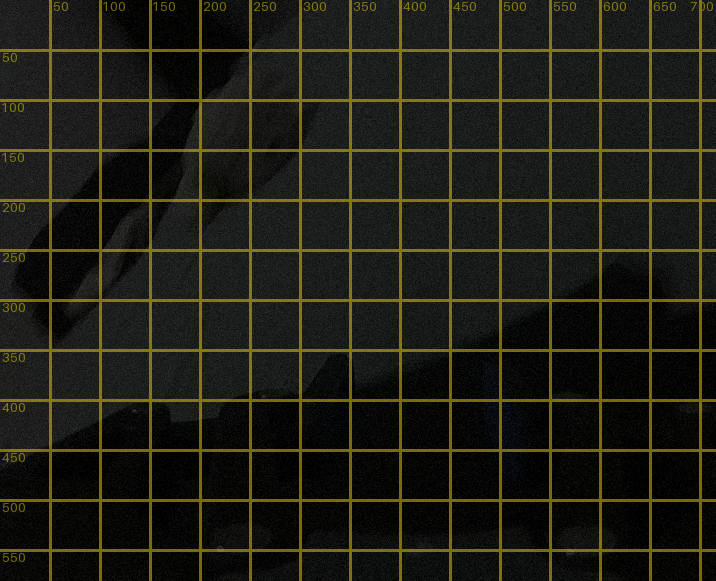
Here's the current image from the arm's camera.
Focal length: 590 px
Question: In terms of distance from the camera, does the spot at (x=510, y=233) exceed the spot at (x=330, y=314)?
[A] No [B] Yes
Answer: [A] No

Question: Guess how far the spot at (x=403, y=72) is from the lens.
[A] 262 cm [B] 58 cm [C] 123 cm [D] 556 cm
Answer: [B] 58 cm

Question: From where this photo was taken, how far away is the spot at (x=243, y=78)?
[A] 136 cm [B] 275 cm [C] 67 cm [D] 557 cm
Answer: [C] 67 cm

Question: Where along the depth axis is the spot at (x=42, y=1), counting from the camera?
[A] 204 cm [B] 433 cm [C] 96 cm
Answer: [A] 204 cm

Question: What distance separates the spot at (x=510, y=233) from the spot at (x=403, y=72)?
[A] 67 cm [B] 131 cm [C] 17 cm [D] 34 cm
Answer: [D] 34 cm

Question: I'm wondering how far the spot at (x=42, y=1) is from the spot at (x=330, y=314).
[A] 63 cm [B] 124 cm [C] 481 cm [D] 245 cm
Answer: [D] 245 cm

